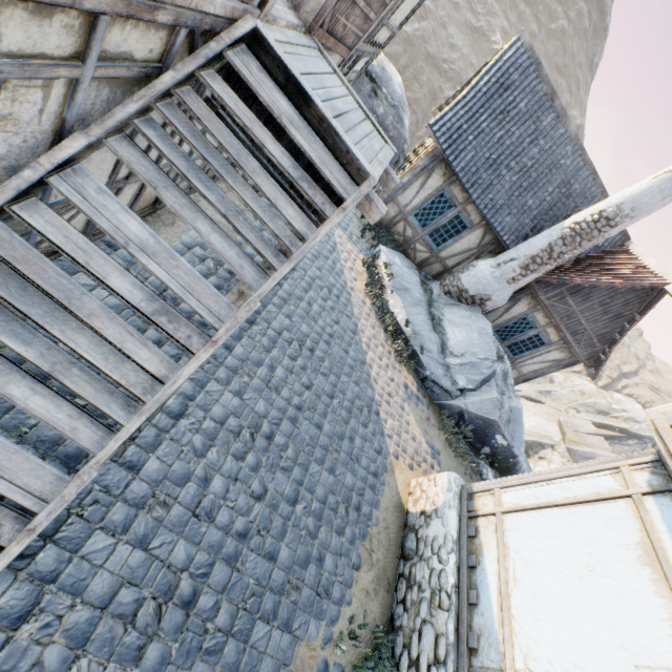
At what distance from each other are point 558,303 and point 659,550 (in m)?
8.82

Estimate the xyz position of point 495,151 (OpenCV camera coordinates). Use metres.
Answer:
(4.74, -5.49, 10.02)

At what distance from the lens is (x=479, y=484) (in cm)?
596

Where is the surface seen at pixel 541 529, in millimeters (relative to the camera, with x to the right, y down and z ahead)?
(2900, 2736, 4746)

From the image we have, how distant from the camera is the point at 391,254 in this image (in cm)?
1093

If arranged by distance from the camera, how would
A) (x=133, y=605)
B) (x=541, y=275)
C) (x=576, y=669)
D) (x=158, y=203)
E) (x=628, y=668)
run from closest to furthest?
(x=133, y=605) → (x=628, y=668) → (x=576, y=669) → (x=158, y=203) → (x=541, y=275)

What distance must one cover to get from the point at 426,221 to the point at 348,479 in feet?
29.1

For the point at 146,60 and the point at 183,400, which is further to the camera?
the point at 183,400

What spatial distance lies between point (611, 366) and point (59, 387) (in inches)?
2318

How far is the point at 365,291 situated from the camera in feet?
29.8

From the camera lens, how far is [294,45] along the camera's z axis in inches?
144

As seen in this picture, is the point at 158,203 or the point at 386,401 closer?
the point at 158,203

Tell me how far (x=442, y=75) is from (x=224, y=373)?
51.7 metres

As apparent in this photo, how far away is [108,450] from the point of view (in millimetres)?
2566

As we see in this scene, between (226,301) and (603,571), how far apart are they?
206 inches

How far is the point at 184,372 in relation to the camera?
2.77 m

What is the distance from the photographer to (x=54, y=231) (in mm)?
2449

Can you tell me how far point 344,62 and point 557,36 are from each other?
96.2 metres

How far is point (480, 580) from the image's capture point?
4781 millimetres

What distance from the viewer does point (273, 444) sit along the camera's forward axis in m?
4.87

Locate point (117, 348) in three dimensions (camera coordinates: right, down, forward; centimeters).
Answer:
(-170, 9, 261)

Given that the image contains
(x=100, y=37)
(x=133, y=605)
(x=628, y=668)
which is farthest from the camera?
(x=628, y=668)

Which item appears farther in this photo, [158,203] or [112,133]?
[158,203]
